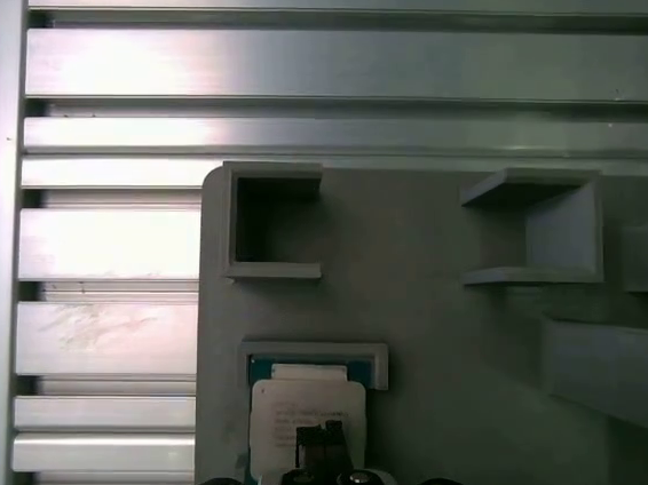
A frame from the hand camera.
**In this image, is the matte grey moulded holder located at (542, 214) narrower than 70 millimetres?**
Yes.

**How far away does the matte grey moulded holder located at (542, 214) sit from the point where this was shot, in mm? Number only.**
175

